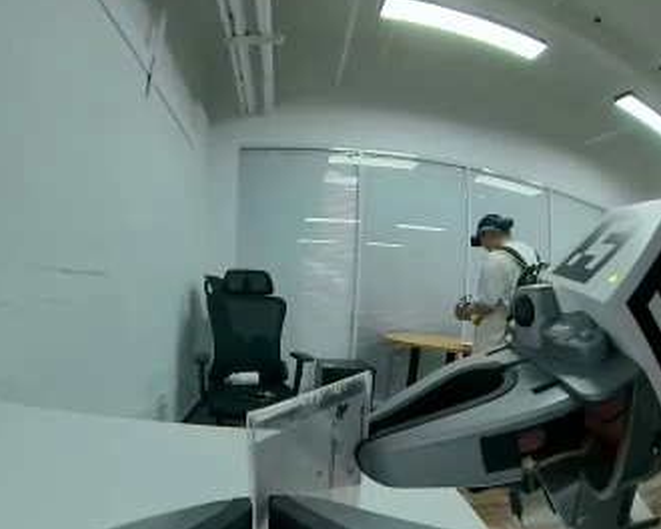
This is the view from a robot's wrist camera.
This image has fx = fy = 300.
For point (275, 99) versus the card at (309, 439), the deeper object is point (275, 99).
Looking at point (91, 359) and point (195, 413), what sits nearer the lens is point (91, 359).
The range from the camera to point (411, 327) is two hundred fifty-two centimetres.
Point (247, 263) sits two hundred thirty-three centimetres from the camera.
